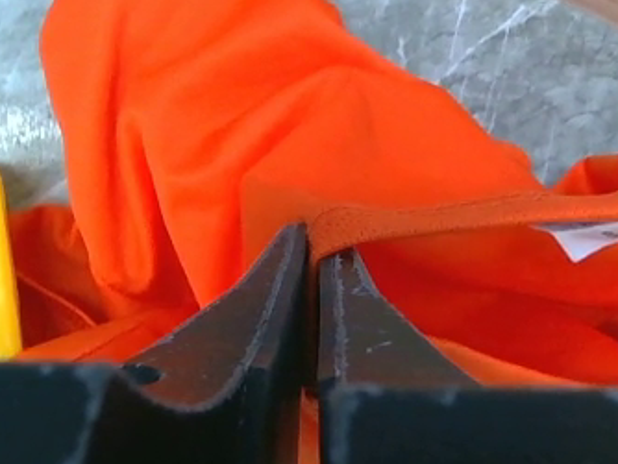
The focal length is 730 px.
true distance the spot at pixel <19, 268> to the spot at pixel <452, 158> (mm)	158
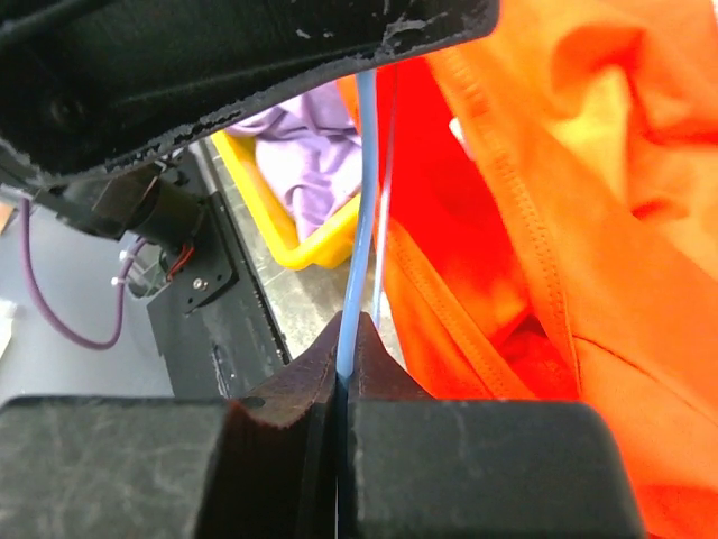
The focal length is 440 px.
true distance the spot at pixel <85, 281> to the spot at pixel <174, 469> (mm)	608
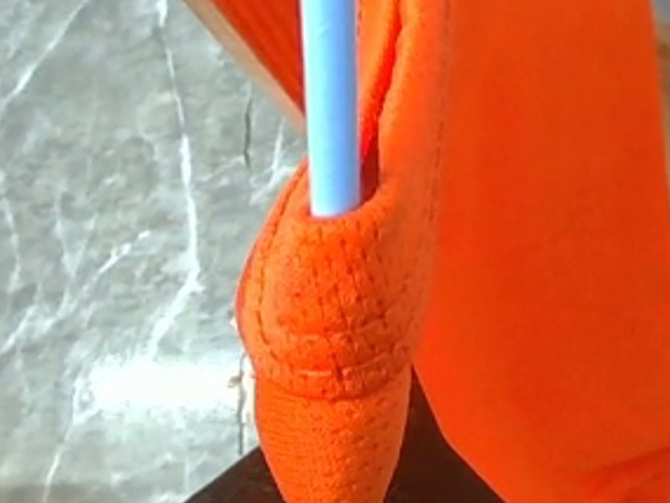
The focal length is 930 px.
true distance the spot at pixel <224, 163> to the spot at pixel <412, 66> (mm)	510
